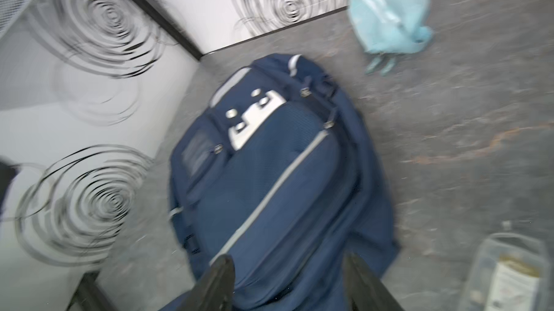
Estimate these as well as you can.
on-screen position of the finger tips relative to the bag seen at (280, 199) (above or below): below
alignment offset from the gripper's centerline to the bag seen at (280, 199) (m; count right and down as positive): (-0.01, 0.09)
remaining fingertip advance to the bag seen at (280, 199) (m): 0.15
